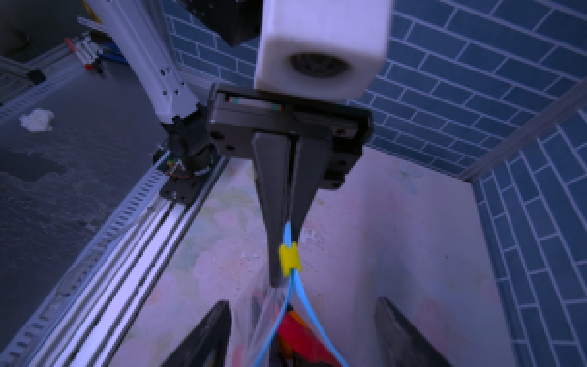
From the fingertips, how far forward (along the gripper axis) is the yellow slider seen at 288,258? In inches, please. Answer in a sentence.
Measured along the approach axis, the fingertips are short of the yellow slider seen at 288,258 by 0.4 inches.

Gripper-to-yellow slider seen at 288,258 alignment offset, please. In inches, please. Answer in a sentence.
Before approaching the yellow slider seen at 288,258, the arm must first move 0.1 inches left and 0.8 inches up.

